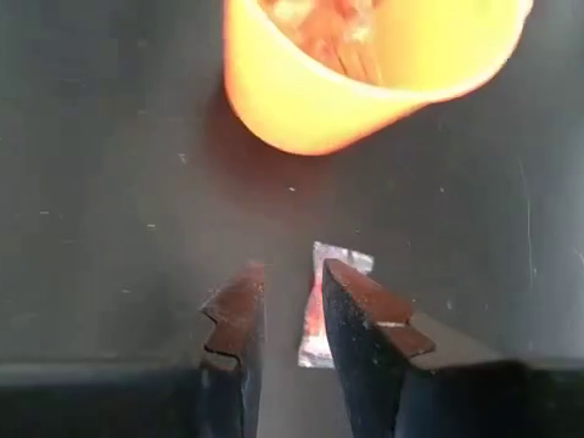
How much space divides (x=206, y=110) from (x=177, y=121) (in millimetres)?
21

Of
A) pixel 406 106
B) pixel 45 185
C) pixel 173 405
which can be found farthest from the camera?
pixel 45 185

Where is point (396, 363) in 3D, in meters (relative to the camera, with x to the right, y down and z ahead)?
(0.017, 0.023, 0.066)

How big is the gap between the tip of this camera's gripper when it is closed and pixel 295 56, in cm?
9.9

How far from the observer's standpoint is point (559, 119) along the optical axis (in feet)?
1.162

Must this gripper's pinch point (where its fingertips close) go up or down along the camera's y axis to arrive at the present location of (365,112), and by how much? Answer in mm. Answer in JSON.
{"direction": "up", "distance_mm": 67}

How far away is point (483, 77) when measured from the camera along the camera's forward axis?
0.573 feet

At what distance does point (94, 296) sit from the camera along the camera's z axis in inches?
8.55

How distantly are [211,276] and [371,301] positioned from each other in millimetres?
173

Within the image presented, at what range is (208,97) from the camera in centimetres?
26.1

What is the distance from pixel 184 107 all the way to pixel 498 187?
0.798 feet

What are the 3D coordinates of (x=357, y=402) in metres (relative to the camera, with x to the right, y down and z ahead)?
(0.013, 0.038, 0.083)

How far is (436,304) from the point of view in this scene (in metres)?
0.284

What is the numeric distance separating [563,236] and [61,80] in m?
0.383

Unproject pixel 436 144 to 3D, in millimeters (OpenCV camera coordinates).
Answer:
(108, -57, 310)

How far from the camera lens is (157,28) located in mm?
260

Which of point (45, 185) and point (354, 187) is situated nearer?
point (45, 185)

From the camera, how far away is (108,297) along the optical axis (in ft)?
0.720

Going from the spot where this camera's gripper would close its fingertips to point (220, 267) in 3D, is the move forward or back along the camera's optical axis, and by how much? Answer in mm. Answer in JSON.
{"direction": "forward", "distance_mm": 133}

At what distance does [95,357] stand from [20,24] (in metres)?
0.211

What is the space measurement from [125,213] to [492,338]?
0.264 meters

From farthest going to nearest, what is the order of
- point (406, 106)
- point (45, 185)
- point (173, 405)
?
point (45, 185) → point (406, 106) → point (173, 405)

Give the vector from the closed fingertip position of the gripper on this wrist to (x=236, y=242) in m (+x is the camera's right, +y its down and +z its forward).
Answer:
(-0.035, -0.003, 0.139)

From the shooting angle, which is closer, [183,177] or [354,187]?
[183,177]

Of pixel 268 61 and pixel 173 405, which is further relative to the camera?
pixel 268 61

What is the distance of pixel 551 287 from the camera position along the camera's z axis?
317mm

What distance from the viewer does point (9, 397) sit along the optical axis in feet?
0.106
